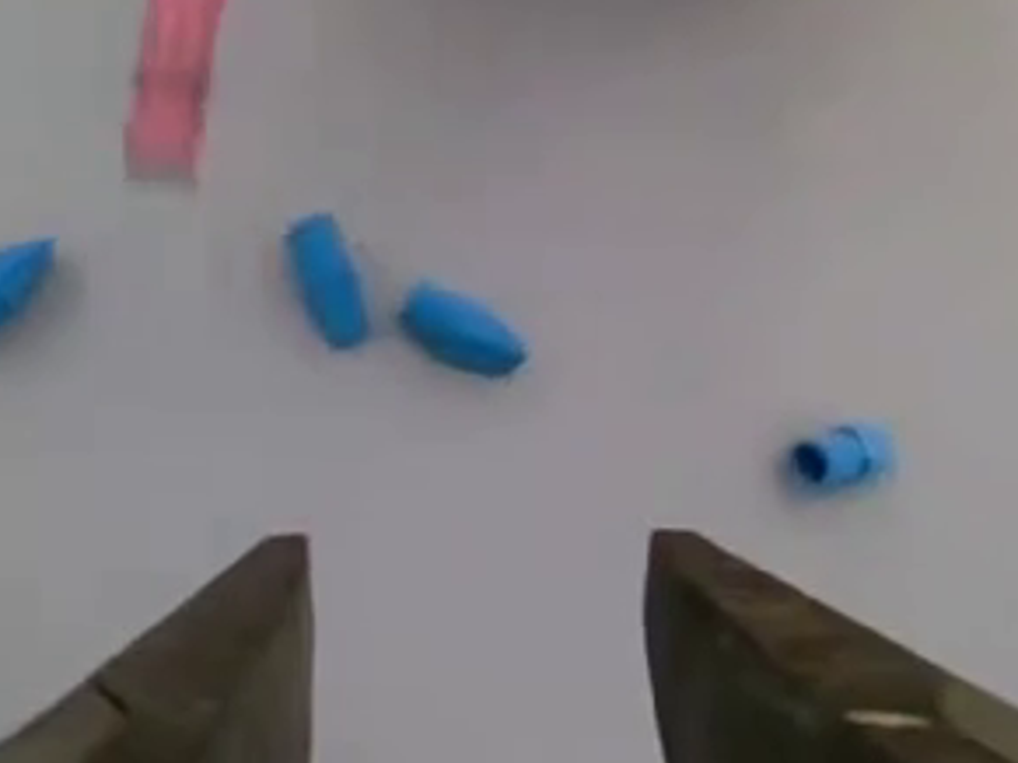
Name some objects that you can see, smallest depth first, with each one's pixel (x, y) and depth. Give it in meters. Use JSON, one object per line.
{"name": "small blue plastic piece", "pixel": [330, 288], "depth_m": 0.214}
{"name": "small blue plastic piece", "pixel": [463, 334], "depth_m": 0.214}
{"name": "small blue plastic piece", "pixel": [837, 456], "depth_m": 0.216}

